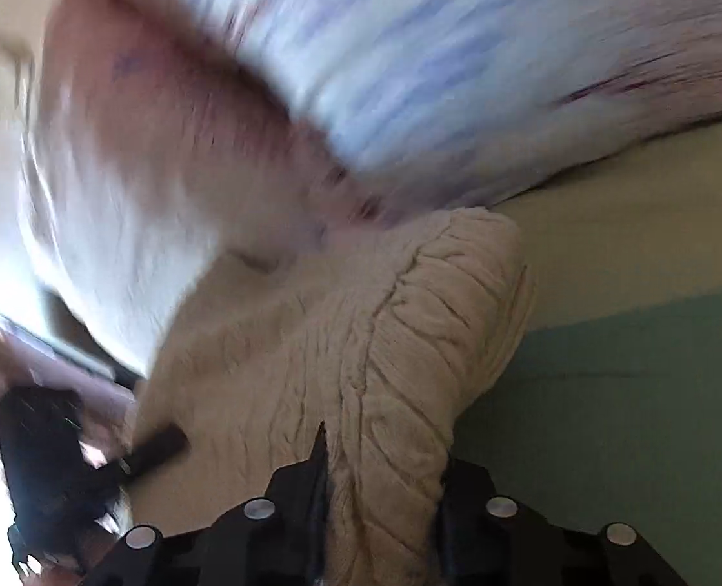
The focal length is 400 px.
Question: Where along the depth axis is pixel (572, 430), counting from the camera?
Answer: About 0.125 m

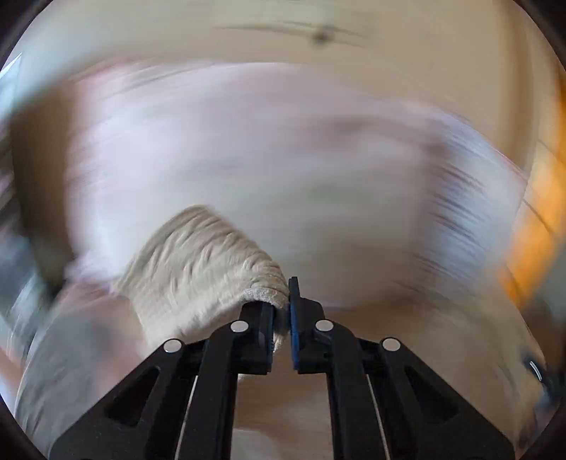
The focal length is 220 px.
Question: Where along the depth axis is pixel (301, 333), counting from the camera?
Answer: About 0.076 m

